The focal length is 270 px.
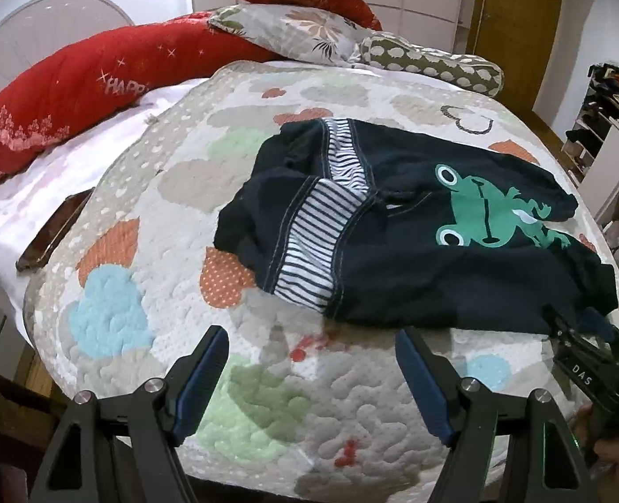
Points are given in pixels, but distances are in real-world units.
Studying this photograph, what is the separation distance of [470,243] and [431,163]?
0.337 ft

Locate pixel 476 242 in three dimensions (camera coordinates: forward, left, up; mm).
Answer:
(218, -155, 9)

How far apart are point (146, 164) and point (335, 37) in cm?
63.2

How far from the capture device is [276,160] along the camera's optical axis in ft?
0.869

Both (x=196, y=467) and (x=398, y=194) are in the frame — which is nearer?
(x=196, y=467)

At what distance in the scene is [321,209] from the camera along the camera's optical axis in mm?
205

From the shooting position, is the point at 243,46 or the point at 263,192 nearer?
the point at 263,192

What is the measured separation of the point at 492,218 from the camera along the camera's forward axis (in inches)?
8.99

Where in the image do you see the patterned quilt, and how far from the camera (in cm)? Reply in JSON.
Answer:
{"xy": [138, 295], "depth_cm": 19.3}

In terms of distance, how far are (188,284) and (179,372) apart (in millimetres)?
139

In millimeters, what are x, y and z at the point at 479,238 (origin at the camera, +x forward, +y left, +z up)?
(221, -160, 13)

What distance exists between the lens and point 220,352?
99mm

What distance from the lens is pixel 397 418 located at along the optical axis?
0.488 ft

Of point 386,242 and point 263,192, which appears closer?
point 263,192

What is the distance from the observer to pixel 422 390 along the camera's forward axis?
7.8cm

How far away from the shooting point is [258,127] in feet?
1.189

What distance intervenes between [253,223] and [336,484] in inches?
7.71

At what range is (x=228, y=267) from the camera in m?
0.213
